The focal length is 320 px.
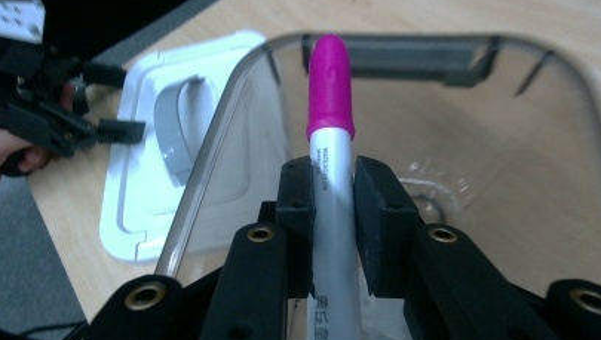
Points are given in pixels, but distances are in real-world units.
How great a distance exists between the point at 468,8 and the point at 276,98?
27.4cm

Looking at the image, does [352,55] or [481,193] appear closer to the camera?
[352,55]

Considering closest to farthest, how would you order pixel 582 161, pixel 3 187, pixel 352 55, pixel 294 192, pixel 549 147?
pixel 294 192 < pixel 582 161 < pixel 549 147 < pixel 352 55 < pixel 3 187

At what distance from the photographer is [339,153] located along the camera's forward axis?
0.340 feet

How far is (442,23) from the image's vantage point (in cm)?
33.7

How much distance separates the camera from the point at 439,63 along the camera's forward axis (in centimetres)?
16.5

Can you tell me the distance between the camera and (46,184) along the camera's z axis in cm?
31.7

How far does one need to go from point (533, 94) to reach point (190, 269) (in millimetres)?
173

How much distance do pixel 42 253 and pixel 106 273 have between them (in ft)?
3.253

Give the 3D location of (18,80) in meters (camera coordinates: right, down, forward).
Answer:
(-0.227, -0.072, 0.258)

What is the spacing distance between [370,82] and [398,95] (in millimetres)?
20

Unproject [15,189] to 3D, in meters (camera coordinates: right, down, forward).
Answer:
(-1.008, 0.068, 1.133)

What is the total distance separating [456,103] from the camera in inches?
7.33

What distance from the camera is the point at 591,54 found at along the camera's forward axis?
0.957 ft

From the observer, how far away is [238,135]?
17.5cm

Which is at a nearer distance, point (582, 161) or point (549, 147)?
point (582, 161)

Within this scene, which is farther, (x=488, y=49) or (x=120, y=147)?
(x=120, y=147)

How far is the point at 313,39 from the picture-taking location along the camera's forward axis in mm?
172

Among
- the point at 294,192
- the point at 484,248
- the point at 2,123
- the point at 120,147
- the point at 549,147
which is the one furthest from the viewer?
the point at 120,147

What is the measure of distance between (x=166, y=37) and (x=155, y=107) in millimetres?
166

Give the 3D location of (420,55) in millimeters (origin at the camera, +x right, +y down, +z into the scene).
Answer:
(62, -59, 165)

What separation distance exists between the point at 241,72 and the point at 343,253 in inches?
4.56

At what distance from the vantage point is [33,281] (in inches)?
37.71
